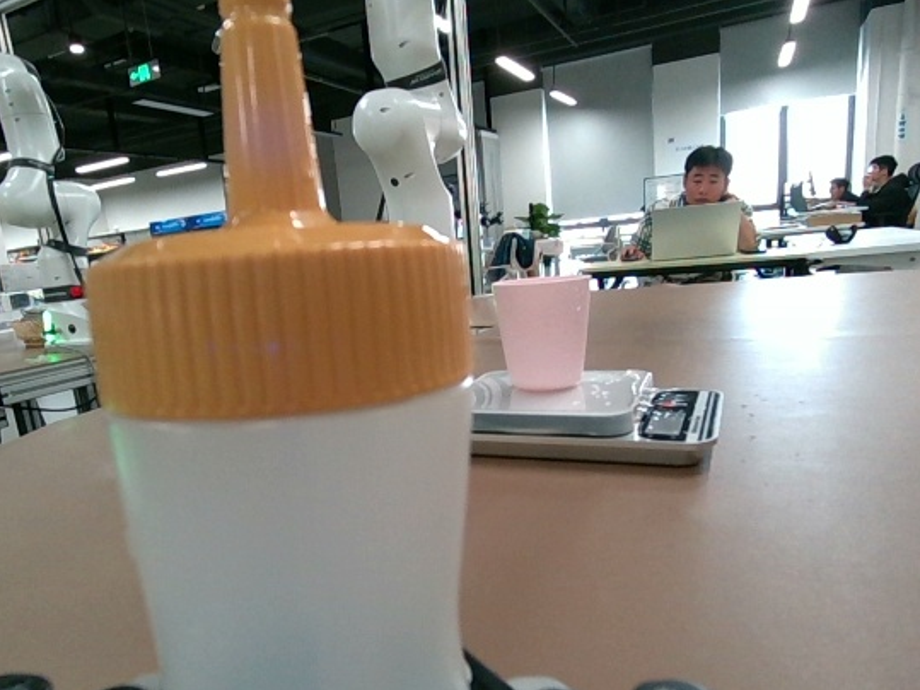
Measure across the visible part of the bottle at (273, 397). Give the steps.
Real size ≈ 4.5 cm
Edge pixels: (104, 403), (468, 392)
Size in pixels = sqrt((468 - 104)^2 + (403 - 392)^2) = 364 px
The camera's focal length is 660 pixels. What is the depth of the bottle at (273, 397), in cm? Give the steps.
Distance from the camera = focal length * real size / size in pixels = 660 * 4.5 / 364 = 8.2 cm
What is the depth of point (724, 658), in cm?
24.1
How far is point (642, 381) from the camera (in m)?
0.521
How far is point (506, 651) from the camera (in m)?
0.258
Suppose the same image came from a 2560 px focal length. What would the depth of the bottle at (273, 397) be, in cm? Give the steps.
Distance from the camera = focal length * real size / size in pixels = 2560 * 4.5 / 364 = 31.6 cm
